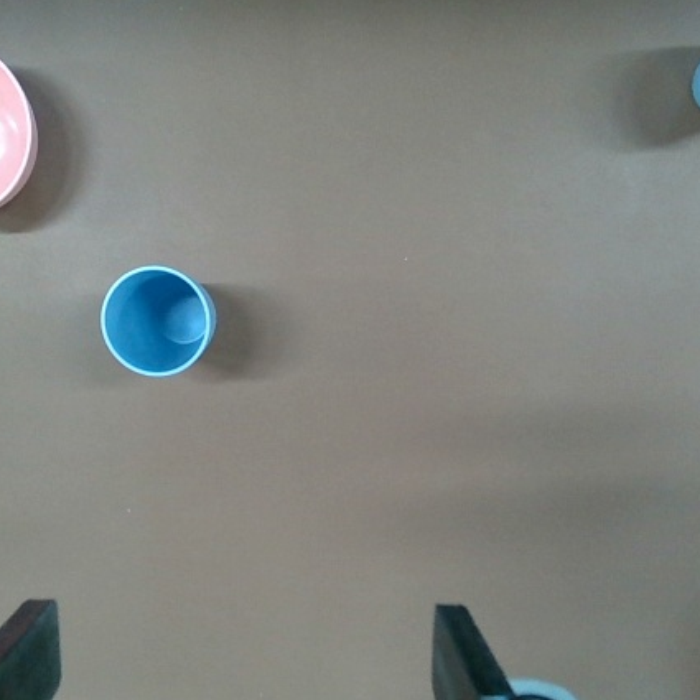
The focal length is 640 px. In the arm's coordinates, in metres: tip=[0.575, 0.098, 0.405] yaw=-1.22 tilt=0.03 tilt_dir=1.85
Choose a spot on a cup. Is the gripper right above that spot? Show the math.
Cup: pixel (155, 315)
Where the gripper would land: (292, 402)
Offset right in the image ≈ -0.116 m
Offset up in the image ≈ 0.079 m
Image right, in the arm's axes = (cos(yaw), sin(yaw)) = (cos(-1.22), sin(-1.22)) = (0.344, -0.939)
Image up, in the arm's axes = (-sin(yaw), cos(yaw)) = (0.939, 0.344)
Move = offset right × image right + offset up × image up = -0.116 × (0.344, -0.939) + 0.079 × (0.939, 0.344) = (0.034, 0.136) m
Target = tip + move = (0.575, 0.098) + (0.034, 0.136) = (0.609, 0.234) m
Distance to move = √(0.034² + 0.136²) = 0.140 m
Lined up (within 0.02 m)? 0.140 ≥ 0.02, so no
